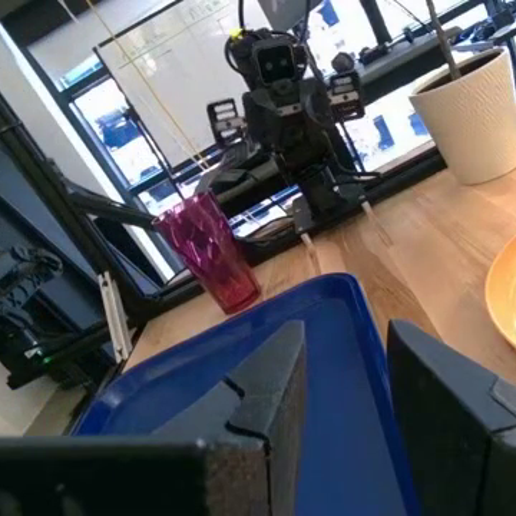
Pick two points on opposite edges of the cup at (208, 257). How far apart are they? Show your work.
Physical size ≈ 7.2 cm
Endpoints: (189, 269), (236, 241)
Size in the image = √((236 − 189)² + (269 − 241)²) = 55 px
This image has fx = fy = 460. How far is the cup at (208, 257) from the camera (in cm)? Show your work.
Depth = focal length × physical size / size in the image = 460 × 7.2 / 55 = 60.2 cm
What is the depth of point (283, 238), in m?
0.770
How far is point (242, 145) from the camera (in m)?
0.599
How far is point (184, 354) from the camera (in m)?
0.582
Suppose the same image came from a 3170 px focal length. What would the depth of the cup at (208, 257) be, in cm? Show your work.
Depth = focal length × physical size / size in the image = 3170 × 7.2 / 55 = 415.0 cm
